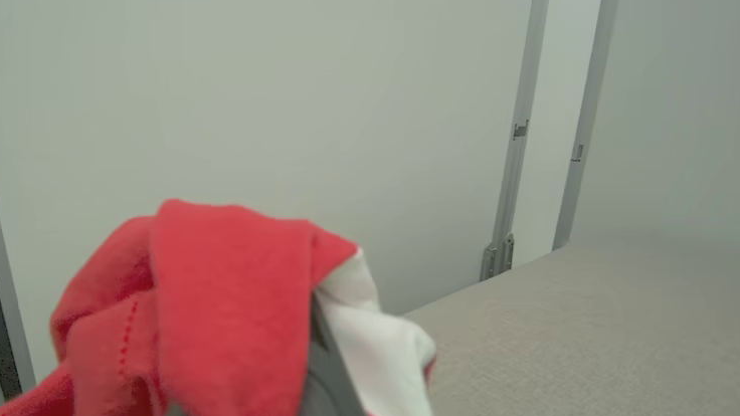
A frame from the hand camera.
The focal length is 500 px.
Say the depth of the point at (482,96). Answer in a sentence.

Along the camera's viewing axis, the point at (482,96) is 1069 mm out.

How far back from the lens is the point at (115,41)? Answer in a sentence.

Looking through the camera, the point at (115,41) is about 530 mm away.

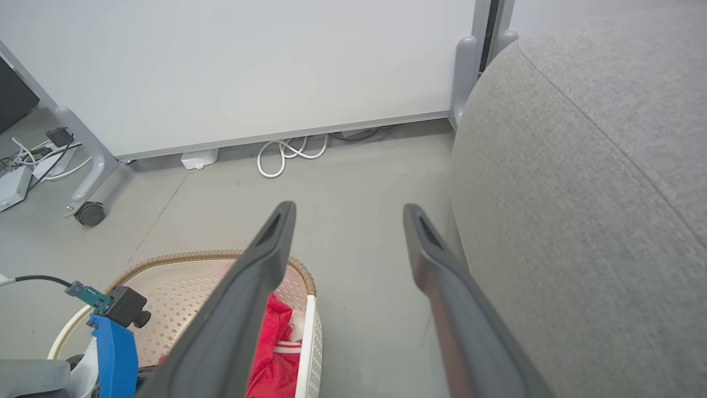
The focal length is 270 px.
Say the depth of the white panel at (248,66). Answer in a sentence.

Along the camera's viewing axis, the white panel at (248,66) is 568 mm out.

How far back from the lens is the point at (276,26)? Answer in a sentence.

Looking through the camera, the point at (276,26) is about 513 mm away.

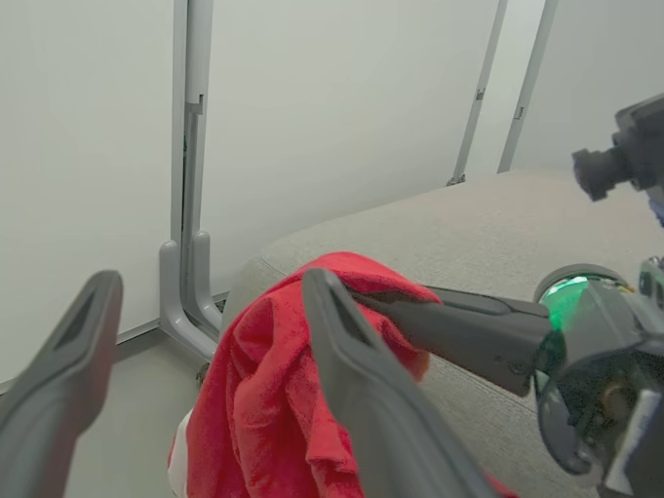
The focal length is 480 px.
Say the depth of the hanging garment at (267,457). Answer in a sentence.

Along the camera's viewing axis, the hanging garment at (267,457) is 184 mm out.

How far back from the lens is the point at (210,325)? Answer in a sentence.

Looking through the camera, the point at (210,325) is about 929 mm away.

